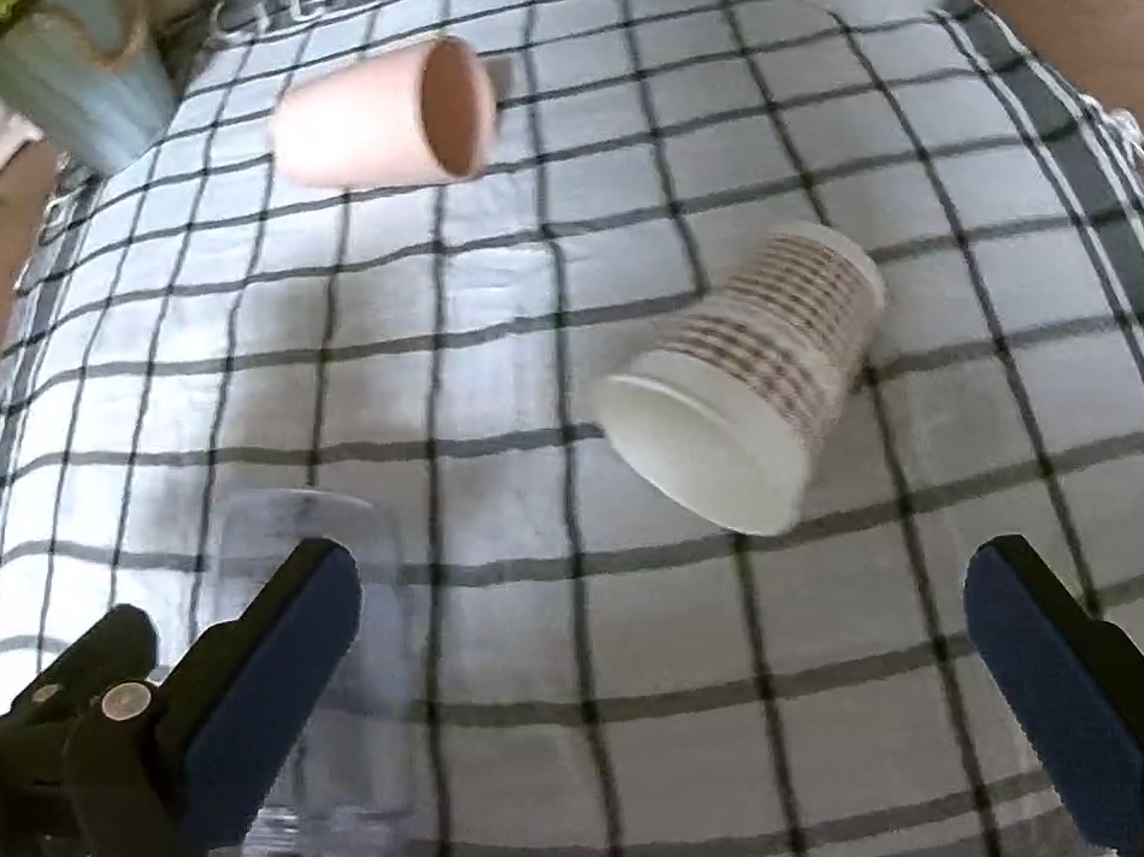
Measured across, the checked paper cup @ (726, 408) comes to 2.2 in.
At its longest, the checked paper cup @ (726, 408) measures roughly 4.1 in.
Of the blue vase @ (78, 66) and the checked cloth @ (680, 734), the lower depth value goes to the checked cloth.
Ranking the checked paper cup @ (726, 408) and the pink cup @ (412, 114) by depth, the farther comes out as the pink cup.
